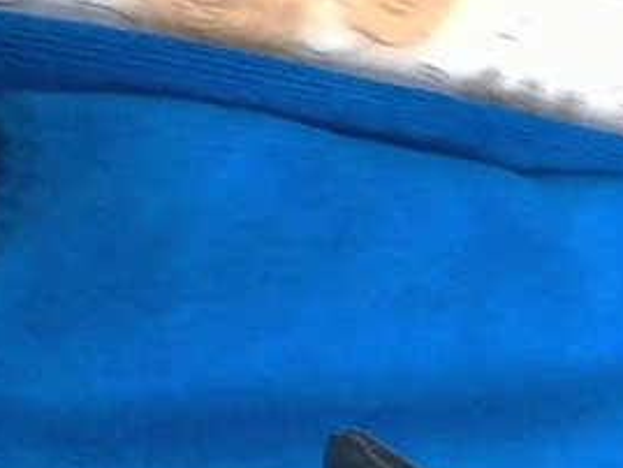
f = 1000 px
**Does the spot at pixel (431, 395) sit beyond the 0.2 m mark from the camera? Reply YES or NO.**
YES

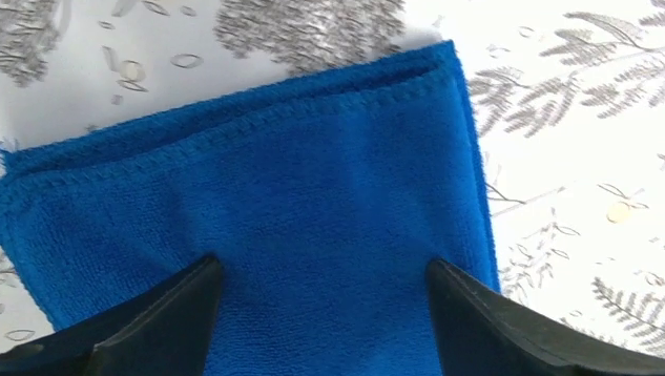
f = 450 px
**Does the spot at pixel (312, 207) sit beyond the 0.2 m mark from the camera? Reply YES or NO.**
NO

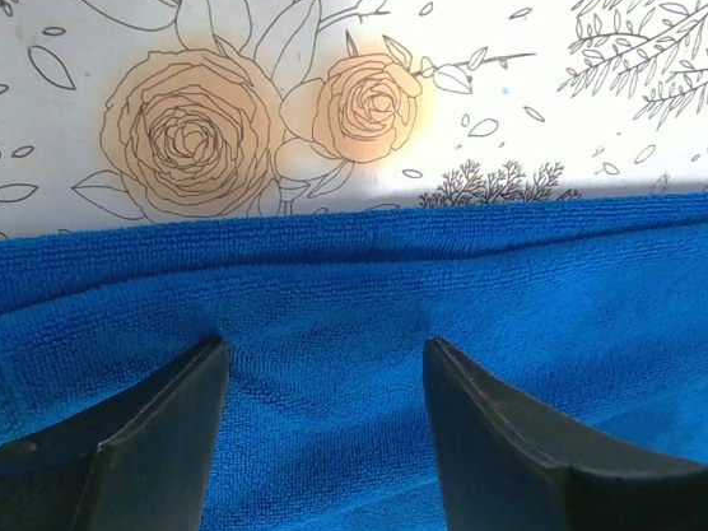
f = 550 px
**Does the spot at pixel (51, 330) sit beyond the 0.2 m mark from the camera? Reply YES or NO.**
NO

